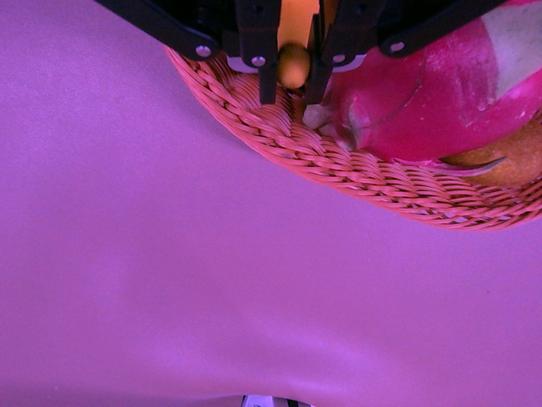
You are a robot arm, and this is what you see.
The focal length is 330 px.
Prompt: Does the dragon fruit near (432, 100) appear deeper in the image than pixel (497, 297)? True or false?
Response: false

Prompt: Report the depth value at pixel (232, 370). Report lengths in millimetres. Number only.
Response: 297

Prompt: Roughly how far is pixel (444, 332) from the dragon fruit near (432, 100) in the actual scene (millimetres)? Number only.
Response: 267

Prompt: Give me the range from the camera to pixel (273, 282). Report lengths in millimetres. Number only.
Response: 279

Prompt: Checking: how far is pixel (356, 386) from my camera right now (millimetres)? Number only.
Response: 323

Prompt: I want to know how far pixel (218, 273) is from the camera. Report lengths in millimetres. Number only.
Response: 270

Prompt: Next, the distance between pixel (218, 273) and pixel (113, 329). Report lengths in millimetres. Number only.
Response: 99

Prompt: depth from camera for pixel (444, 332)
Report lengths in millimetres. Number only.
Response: 322

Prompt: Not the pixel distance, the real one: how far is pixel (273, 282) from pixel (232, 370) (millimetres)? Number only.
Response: 95

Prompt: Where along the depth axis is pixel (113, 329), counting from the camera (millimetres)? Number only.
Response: 270

